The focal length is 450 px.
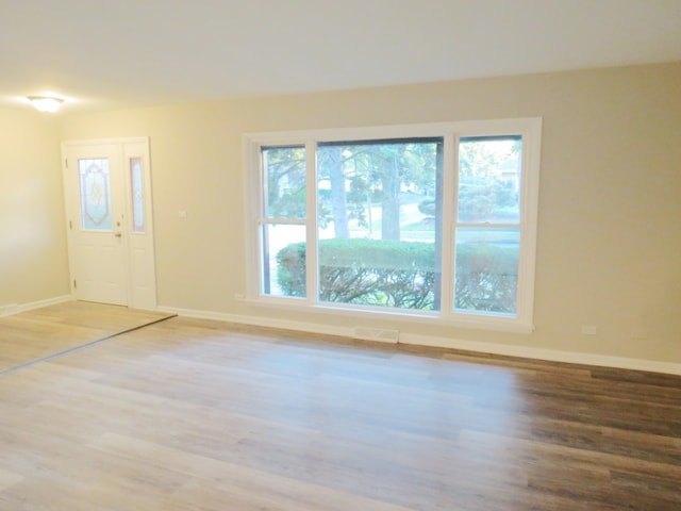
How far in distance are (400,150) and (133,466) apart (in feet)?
11.4

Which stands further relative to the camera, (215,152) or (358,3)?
(215,152)

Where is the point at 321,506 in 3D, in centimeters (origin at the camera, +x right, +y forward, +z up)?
(-9, 215, -120)

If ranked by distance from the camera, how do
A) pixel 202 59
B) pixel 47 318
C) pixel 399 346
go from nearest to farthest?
pixel 202 59 → pixel 399 346 → pixel 47 318

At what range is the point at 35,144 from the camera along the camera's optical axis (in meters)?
5.82

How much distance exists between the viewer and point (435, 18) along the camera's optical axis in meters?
2.63

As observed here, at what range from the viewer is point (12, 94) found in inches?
184

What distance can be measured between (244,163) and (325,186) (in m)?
0.97

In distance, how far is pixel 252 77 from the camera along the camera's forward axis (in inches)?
156

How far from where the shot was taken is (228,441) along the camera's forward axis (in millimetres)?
2717

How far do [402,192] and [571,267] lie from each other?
66.9 inches

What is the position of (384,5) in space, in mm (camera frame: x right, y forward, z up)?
(243, 2467, 1375)

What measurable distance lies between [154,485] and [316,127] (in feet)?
11.5

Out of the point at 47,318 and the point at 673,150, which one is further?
the point at 47,318

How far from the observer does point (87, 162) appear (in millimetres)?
6020

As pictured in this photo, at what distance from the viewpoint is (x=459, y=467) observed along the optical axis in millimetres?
2457

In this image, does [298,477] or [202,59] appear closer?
[298,477]

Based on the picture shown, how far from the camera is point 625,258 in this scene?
148 inches

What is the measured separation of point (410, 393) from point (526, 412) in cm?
81

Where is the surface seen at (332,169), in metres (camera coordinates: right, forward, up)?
(-0.09, 4.79, 0.92)

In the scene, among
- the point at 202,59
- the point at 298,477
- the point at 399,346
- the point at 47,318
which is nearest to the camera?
the point at 298,477

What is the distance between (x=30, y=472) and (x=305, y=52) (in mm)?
3128

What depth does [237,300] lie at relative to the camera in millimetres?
5254
